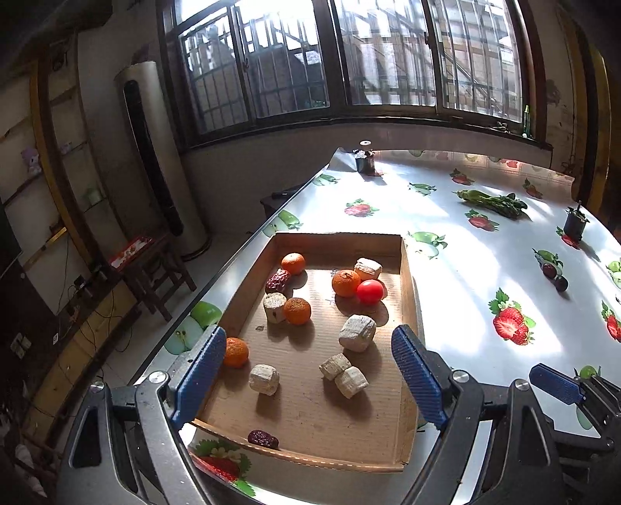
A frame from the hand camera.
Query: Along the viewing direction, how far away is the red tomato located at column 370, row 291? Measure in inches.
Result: ~10.6in
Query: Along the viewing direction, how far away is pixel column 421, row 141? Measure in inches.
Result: ~43.3in
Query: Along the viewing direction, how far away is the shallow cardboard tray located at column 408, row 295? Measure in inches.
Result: ~10.2in
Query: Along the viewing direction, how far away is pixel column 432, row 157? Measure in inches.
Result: ~24.4in
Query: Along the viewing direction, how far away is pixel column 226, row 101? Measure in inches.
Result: ~60.6in
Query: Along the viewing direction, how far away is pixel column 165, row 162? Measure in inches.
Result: ~56.7in
